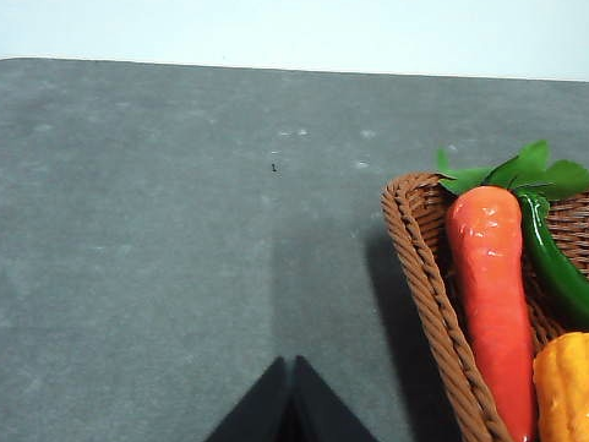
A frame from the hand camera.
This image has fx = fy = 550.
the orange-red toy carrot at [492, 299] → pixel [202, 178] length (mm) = 268
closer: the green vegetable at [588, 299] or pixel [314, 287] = green vegetable at [588, 299]
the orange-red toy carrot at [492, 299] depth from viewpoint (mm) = 270
